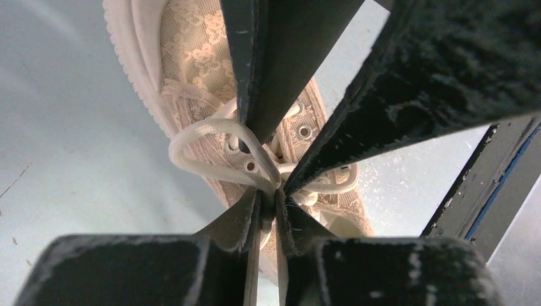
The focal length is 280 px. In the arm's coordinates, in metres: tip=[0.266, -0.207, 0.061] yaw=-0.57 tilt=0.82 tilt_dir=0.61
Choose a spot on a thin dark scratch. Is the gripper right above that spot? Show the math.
Thin dark scratch: pixel (30, 162)
Going straight down, the gripper lands at: (240, 167)
Gap right in the picture ≈ -0.122 m
Gap up in the picture ≈ 0.012 m
Picture right, in the arm's axes = (cos(yaw), sin(yaw)) = (cos(-0.57), sin(-0.57)) = (0.842, -0.540)
Picture up, in the arm's axes = (-sin(yaw), cos(yaw)) = (0.540, 0.842)
Move = gap right × picture right + gap up × picture up = -0.122 × (0.842, -0.540) + 0.012 × (0.540, 0.842) = (-0.096, 0.076) m
New position = tip + move = (0.266, -0.207) + (-0.096, 0.076) = (0.170, -0.131) m
Length of the move = √((-0.096)² + 0.076²) = 0.122 m
Lined up (within 0.02 m)? 0.122 ≥ 0.02, so no
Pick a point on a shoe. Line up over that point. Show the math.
Shoe: pixel (168, 33)
Going straight down, the gripper lands at: (240, 167)
Gap right in the picture ≈ -0.046 m
Gap up in the picture ≈ 0.076 m
Picture right, in the arm's axes = (cos(yaw), sin(yaw)) = (cos(-0.57), sin(-0.57)) = (0.842, -0.540)
Picture up, in the arm's axes = (-sin(yaw), cos(yaw)) = (0.540, 0.842)
Move = gap right × picture right + gap up × picture up = -0.046 × (0.842, -0.540) + 0.076 × (0.540, 0.842) = (0.002, 0.089) m
New position = tip + move = (0.266, -0.207) + (0.002, 0.089) = (0.268, -0.118) m
Length of the move = √(0.002² + 0.089²) = 0.089 m
Lined up to begin with (within 0.02 m)? 0.089 ≥ 0.02, so no
